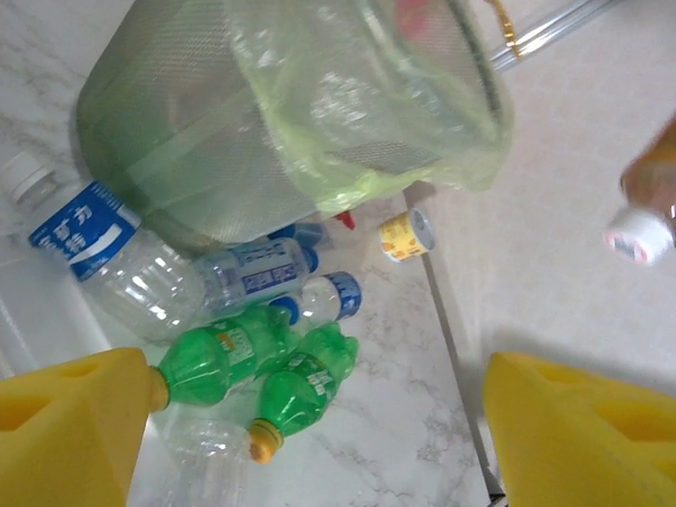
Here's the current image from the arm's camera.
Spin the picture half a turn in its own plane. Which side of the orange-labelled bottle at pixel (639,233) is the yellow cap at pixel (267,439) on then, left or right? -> right
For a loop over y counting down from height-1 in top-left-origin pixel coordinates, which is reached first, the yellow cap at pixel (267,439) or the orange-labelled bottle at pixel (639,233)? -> the yellow cap
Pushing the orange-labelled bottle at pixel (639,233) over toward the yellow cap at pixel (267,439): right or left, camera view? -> left
